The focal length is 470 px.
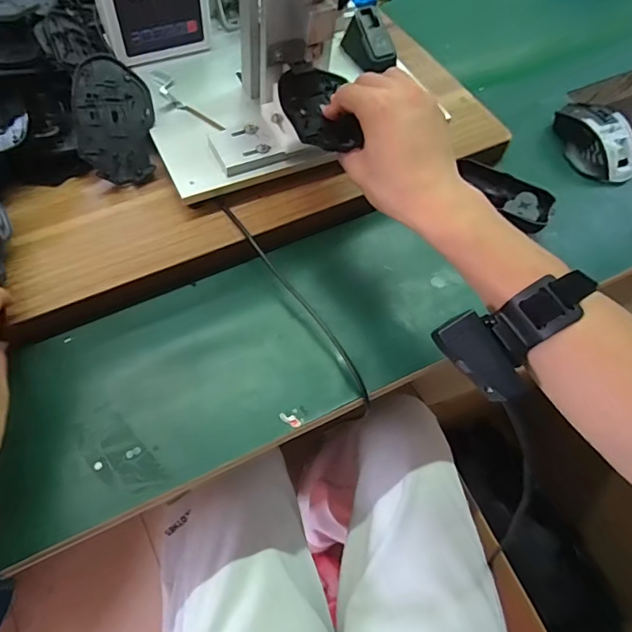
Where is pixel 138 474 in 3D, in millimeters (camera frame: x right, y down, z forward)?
(-143, 127, 353)

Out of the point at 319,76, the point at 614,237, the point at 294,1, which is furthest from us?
the point at 614,237

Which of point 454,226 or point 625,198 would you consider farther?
point 625,198

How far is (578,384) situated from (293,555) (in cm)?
34.1

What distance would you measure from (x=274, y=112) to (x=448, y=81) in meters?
0.25

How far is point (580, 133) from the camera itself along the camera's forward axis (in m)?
0.58

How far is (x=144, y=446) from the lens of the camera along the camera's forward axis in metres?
0.36

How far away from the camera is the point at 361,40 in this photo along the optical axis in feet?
1.78

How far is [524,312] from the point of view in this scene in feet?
1.08

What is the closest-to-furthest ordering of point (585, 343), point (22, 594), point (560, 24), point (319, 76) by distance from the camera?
point (585, 343)
point (319, 76)
point (22, 594)
point (560, 24)

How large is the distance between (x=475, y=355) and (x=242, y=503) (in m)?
0.30

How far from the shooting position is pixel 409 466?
531mm

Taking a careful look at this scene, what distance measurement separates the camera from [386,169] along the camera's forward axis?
37.0cm

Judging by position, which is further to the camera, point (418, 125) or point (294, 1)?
point (294, 1)

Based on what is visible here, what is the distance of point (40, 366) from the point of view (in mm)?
384

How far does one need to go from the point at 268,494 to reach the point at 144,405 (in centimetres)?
20.3

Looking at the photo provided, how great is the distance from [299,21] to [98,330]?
32.5 centimetres

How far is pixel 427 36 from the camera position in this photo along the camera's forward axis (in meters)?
1.55

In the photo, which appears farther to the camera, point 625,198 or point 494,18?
point 494,18

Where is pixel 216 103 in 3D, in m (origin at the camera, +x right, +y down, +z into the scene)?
(-0.109, -0.226, 0.512)

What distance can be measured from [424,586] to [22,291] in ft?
1.56

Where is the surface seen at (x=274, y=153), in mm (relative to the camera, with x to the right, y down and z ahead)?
(-42, -154, 457)

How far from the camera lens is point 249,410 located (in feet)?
1.30
